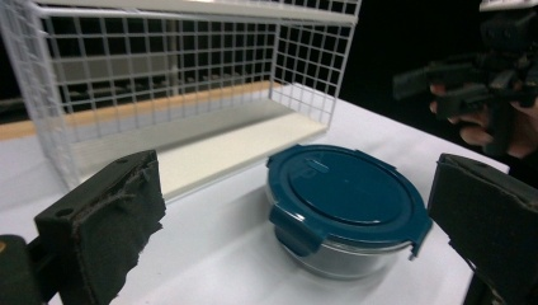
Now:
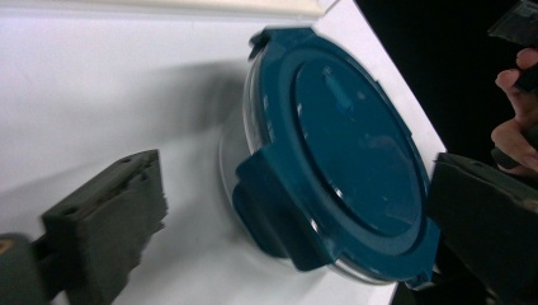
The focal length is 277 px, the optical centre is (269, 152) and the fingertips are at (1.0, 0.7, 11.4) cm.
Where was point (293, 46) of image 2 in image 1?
[285, 158]
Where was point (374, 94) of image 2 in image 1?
[352, 156]
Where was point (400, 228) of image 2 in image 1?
[387, 218]
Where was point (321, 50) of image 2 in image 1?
[306, 151]
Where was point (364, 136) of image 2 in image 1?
[344, 181]
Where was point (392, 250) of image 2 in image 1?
[381, 230]
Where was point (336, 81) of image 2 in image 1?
[317, 161]
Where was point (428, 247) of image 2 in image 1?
[417, 222]
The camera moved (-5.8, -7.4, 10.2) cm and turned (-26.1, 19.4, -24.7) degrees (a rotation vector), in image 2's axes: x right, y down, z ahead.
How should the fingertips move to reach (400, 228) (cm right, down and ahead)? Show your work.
Match in image 1: (387, 218)
Lens distortion: small
With the camera's turn undone = (387, 218) rotated by (26.1, -19.4, 24.7) degrees = (278, 112)
Parallax in x = 278 − 400 = -122 px
Pixels from centre = 278 − 269 = 9 px
Depth = (focal length × move right − pixels from centre × move ahead) / parallax = (277 × (-5.8) − 9 × 10.2) / (-122) = (-1606.6 − 91.8) / (-122) = -1698.4 / (-122) = 13.9 cm
Right of the camera = (x − centre x) × depth / focal length = (400 − 269) × 13.9 / 277 = 6.6 cm
Down from the camera = (y − centre y) × depth / focal length = (228 − 152) × 13.9 / 277 = 3.8 cm
From the fingertips = (right, down, depth) − fingertips = (6.6, 3.8, 13.9) − (1.0, 0.7, 11.4) = (5.6, 3.1, 2.5) cm
Would the fingertips close on that exact spot? no
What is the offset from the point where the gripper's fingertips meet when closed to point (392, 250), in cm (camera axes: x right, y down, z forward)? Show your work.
Match in image 1: (381, 230)
Lens distortion: small
With the camera's turn undone = (381, 230) rotated by (26.1, -19.4, 24.7) degrees = (268, 120)
Parallax in y = 120 − 250 = -130 px
Pixels from centre = 120 − 152 = -32 px
Depth = (focal length × move down − pixels from centre × move ahead) / parallax = (277 × (-7.4) − (-32) × 10.2) / (-130) = (-2049.8 − (-326.4)) / (-130) = -1723.4 / (-130) = 13.3 cm
Right of the camera = (x − centre x) × depth / focal length = (392 − 269) × 13.3 / 277 = 5.9 cm
Down from the camera = (y − centre y) × depth / focal length = (250 − 152) × 13.3 / 277 = 4.7 cm
From the fingertips = (right, down, depth) − fingertips = (5.9, 4.7, 13.3) − (1.0, 0.7, 11.4) = (4.9, 4.0, 1.9) cm
Would the fingertips close on that exact spot? no
